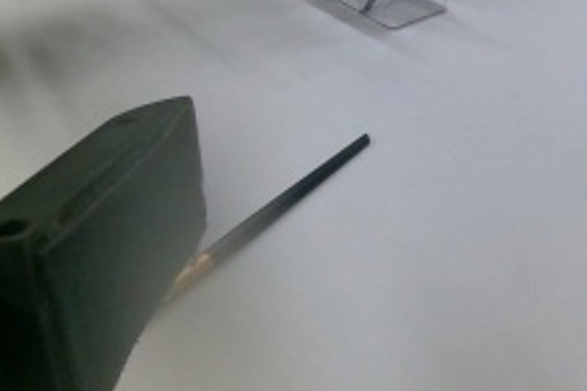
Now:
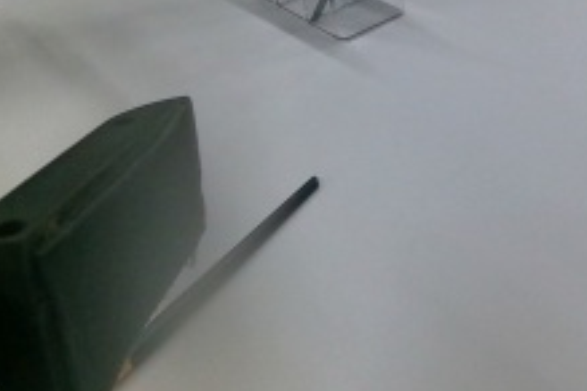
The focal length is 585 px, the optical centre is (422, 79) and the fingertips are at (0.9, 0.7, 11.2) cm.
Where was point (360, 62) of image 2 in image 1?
[405, 49]
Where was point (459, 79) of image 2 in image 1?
[495, 67]
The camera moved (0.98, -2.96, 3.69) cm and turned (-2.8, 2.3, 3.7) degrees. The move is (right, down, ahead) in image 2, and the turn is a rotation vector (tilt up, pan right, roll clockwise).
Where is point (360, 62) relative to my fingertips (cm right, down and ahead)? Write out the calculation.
Same point in image 1: (405, 49)
Lens distortion: small
Without the rotation = (405, 49) rotated by (2.8, -2.3, -3.7) degrees = (379, 22)
Parallax in y = 22 − 62 = -40 px
Pixels from centre = 22 − 79 = -57 px
Depth = (focal length × move down − pixels from centre × move ahead) / parallax = (585 × (-2.96) − (-57) × 3.69) / (-40) = (-1731.6 − (-210.33)) / (-40) = -1521.27 / (-40) = 38.0 cm
Right of the camera = (x − centre x) × depth / focal length = (360 − 422) × 38.0 / 585 = -4.0 cm
Down from the camera = (y − centre y) × depth / focal length = (62 − 79) × 38.0 / 585 = -1.1 cm
From the fingertips = (right, down, depth) − fingertips = (-4.0, -1.1, 38.0) − (0.9, 0.7, 11.2) = (-4.9, -1.8, 26.8) cm
Between the fingers? no
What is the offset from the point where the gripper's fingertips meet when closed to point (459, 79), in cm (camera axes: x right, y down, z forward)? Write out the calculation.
Same point in image 1: (495, 67)
Lens distortion: small
Without the rotation = (495, 67) rotated by (2.8, -2.3, -3.7) degrees = (470, 35)
Parallax in y = 35 − 79 = -44 px
Pixels from centre = 35 − 79 = -44 px
Depth = (focal length × move down − pixels from centre × move ahead) / parallax = (585 × (-2.96) − (-44) × 3.69) / (-44) = (-1731.6 − (-162.36)) / (-44) = -1569.24 / (-44) = 35.7 cm
Right of the camera = (x − centre x) × depth / focal length = (459 − 422) × 35.7 / 585 = 2.3 cm
Down from the camera = (y − centre y) × depth / focal length = (79 − 79) × 35.7 / 585 = 0.0 cm
From the fingertips = (right, down, depth) − fingertips = (2.3, 0.0, 35.7) − (0.9, 0.7, 11.2) = (1.4, -0.7, 24.5) cm
Between the fingers? no
